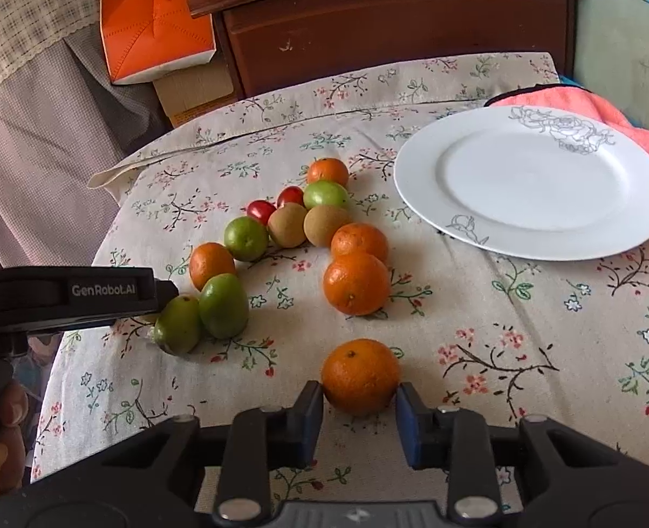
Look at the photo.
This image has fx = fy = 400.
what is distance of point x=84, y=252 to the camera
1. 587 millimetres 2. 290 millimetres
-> 1.
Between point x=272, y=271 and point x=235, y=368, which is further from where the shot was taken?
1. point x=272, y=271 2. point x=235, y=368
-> 1.
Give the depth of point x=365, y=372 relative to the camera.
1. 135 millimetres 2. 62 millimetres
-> 1.
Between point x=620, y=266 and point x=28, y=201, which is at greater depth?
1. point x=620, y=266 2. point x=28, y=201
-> 2.
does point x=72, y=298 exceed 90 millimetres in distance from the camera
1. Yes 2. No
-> 1.
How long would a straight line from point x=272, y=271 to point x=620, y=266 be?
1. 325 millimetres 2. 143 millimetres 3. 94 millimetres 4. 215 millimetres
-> 4.
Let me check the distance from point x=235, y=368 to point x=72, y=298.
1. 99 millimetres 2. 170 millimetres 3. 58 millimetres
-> 1.
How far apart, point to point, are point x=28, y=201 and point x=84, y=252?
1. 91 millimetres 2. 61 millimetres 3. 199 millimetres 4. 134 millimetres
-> 4.
